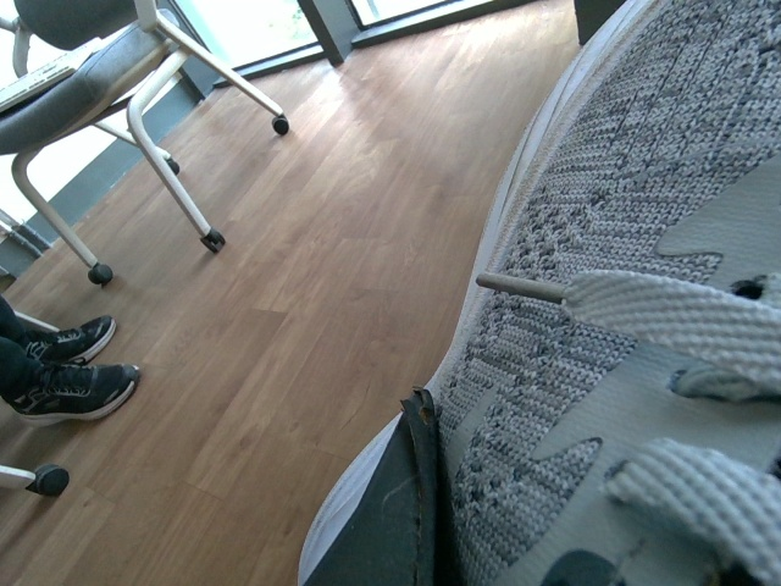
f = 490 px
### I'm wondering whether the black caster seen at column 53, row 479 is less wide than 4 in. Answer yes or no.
yes

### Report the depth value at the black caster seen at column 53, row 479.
902 mm

